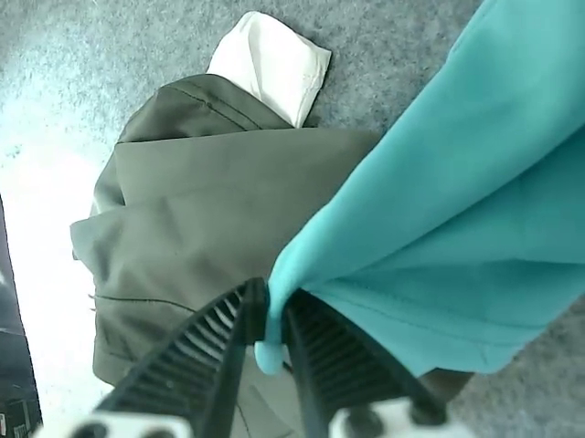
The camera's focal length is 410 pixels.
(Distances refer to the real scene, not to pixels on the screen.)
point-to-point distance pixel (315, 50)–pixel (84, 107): 7 inches.
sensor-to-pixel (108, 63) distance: 11 inches.
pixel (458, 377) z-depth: 6 inches.
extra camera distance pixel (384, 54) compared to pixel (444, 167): 2 inches.
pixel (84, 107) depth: 11 inches.
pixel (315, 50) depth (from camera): 7 inches.
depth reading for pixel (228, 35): 8 inches.
